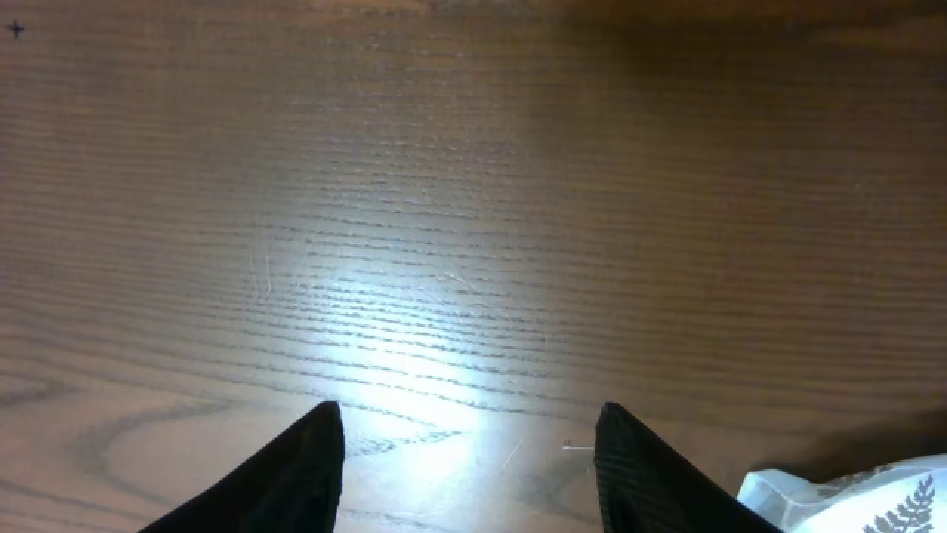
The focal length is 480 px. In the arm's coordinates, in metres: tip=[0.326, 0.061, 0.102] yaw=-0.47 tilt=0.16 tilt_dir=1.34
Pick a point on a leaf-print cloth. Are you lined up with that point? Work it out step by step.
Leaf-print cloth: pixel (885, 501)
Spot straight below the gripper: (481, 275)
Gap right in the image: about 0.175 m
Gap up in the image: about -0.092 m
Image right, in the arm's axes = (cos(yaw), sin(yaw)) = (cos(-0.47), sin(-0.47)) = (0.892, -0.453)
Image up, in the arm's axes = (-sin(yaw), cos(yaw)) = (0.453, 0.892)
Move = gap right * image right + gap up * image up = 0.175 * (0.892, -0.453) + (-0.092) * (0.453, 0.892) = (0.114, -0.161) m
Target = tip + move = (0.326, 0.061) + (0.114, -0.161) = (0.440, -0.100) m
Length of the move = sqrt(0.114^2 + (-0.161)^2) = 0.197 m
Lined up (within 0.02 m)? 0.197 >= 0.02, so no
